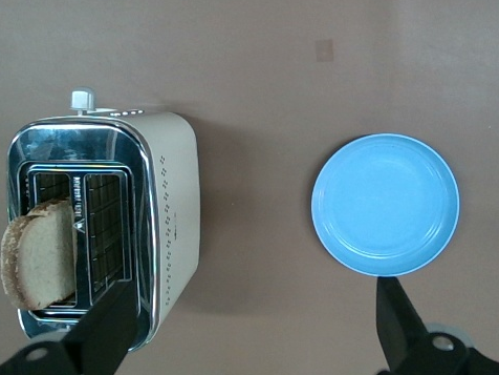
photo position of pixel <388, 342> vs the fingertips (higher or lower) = lower
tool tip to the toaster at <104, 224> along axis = 27.3 cm
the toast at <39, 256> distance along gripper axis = 21.7 cm
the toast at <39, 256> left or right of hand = left
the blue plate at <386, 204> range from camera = 56.4 cm
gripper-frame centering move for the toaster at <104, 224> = 18.8 cm to the left / 6.1 cm down
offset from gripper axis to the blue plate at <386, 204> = 15.0 cm to the right / 7.0 cm down
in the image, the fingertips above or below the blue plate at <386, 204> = below
